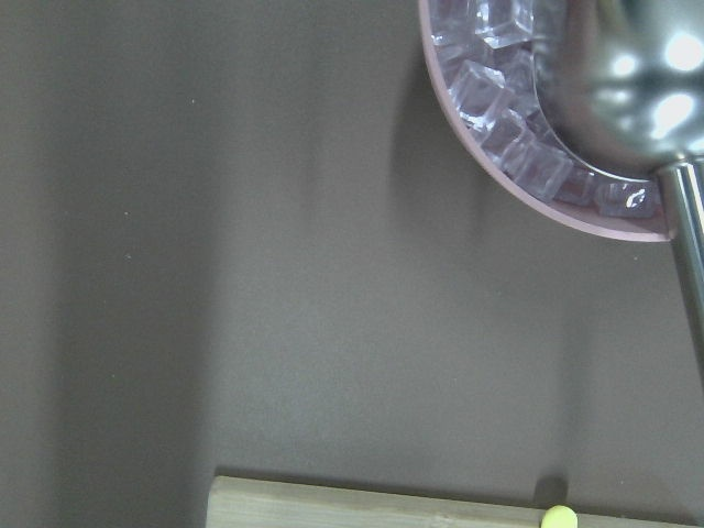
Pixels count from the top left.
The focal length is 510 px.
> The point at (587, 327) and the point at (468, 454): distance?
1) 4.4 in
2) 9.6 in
1)
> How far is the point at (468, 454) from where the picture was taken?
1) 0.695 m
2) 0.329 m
2)
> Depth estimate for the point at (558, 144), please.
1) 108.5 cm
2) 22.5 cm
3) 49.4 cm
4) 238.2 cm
2)
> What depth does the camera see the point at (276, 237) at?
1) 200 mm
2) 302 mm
2)
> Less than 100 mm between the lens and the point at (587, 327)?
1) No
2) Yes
1)
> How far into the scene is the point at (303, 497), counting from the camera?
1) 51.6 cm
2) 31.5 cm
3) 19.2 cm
2)
